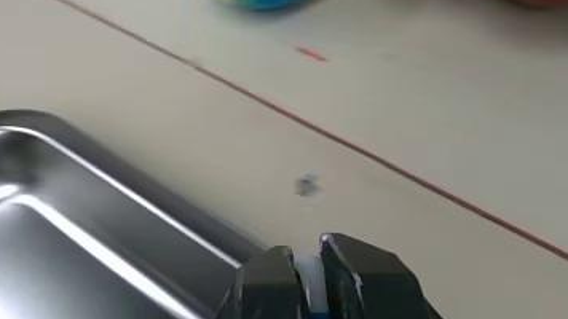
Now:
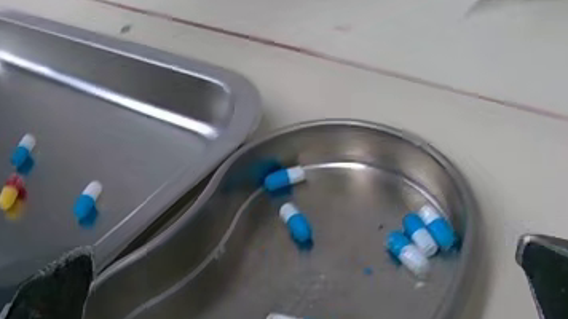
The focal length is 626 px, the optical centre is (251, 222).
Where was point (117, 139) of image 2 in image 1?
out of view
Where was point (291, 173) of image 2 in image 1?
out of view
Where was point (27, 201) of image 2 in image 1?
out of view
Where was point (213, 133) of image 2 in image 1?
out of view
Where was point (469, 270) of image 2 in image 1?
out of view
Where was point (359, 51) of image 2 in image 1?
out of view
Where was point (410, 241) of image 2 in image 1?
out of view
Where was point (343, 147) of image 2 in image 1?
out of view
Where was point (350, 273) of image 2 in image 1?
out of view
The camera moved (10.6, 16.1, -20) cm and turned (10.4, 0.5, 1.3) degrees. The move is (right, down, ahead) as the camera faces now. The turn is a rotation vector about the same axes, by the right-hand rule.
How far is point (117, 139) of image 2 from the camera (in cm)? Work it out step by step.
Match in image 1: out of view, so can't triangulate
Depth ≈ 33.6 cm
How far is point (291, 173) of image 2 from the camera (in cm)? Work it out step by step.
Match in image 1: out of view, so can't triangulate
Depth ≈ 27.8 cm
